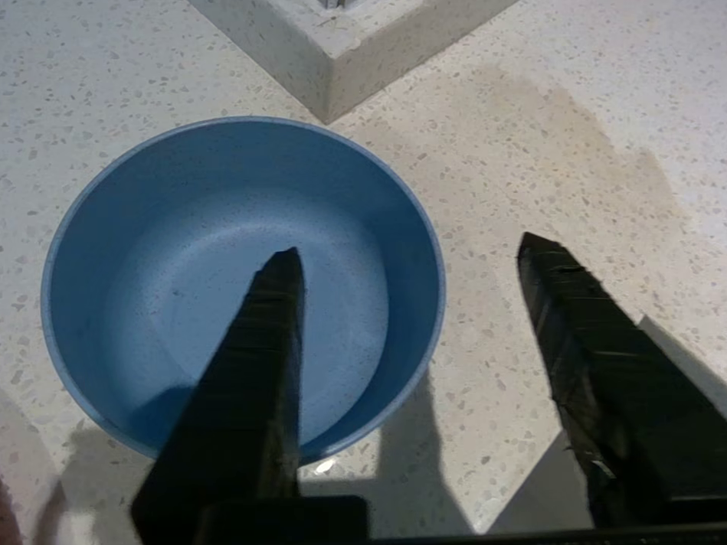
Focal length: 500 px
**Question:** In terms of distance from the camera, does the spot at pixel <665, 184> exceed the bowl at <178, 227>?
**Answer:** Yep

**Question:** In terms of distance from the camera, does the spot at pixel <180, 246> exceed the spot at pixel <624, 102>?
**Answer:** Nope

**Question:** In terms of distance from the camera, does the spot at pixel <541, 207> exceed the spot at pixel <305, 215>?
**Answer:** Yep

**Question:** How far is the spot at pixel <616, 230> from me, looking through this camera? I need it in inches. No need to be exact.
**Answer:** Roughly 11 inches from the viewpoint.

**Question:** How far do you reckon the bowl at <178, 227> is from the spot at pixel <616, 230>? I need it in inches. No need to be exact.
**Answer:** I'd say 9 inches.

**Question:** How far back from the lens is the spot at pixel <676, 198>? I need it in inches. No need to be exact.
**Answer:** The spot at pixel <676, 198> sits about 11 inches away.

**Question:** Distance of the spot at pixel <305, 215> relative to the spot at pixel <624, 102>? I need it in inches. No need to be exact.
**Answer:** The distance is about 9 inches.

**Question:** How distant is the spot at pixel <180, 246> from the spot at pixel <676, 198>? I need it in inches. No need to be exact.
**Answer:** Around 11 inches, point to point.

